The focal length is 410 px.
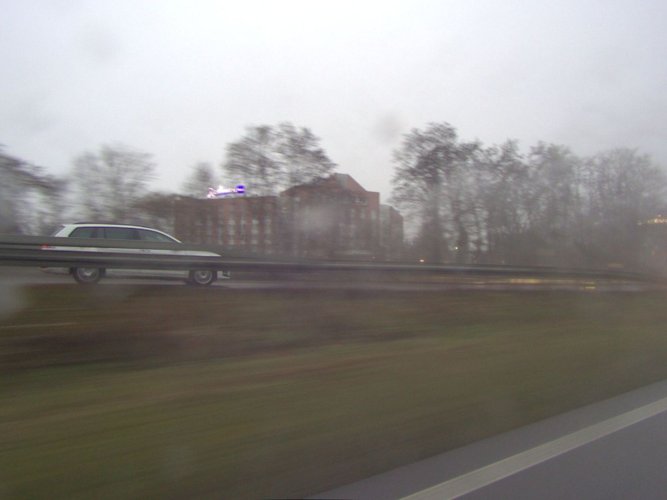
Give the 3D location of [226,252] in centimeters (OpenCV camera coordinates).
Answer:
(-223, 5, 846)

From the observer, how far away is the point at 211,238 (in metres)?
8.17

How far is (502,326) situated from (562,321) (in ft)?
6.05

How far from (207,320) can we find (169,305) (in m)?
0.73

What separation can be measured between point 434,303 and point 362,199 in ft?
141

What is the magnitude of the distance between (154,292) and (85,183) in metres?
42.3

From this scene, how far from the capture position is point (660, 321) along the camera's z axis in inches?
395

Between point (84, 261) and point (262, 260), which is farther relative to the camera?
point (262, 260)

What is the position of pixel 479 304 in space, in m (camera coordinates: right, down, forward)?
(3.76, 1.36, 10.87)

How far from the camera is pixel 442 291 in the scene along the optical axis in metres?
11.0

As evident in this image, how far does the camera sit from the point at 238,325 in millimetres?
7054

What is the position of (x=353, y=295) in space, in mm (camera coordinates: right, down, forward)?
(441, 1005, 9549)

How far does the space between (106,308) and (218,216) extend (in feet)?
103

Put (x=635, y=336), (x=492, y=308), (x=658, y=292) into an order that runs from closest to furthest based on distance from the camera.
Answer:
(x=635, y=336) < (x=492, y=308) < (x=658, y=292)

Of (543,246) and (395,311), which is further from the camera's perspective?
(543,246)

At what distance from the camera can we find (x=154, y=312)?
674 centimetres

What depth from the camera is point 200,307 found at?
729 cm

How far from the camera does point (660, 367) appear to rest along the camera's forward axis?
605 centimetres

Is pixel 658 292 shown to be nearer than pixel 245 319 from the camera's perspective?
No

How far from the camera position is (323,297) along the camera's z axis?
354 inches

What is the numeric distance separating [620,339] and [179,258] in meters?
8.48

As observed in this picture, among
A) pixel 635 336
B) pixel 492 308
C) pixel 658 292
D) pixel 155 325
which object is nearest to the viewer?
pixel 155 325

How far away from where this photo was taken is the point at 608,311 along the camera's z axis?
41.6ft
